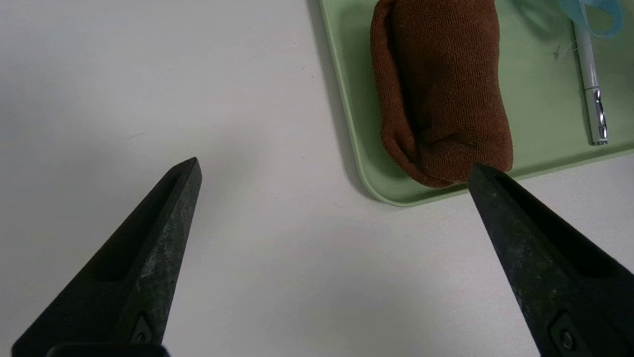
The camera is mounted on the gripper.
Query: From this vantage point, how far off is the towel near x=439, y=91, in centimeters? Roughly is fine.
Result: 22 cm.
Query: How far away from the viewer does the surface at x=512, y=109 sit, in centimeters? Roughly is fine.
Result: 29 cm.
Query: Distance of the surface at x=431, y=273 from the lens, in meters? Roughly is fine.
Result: 0.28 m.
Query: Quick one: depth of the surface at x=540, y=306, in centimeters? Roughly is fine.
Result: 9 cm.
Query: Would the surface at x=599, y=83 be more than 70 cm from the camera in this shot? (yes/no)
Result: No.
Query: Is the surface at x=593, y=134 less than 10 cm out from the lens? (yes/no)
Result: No.
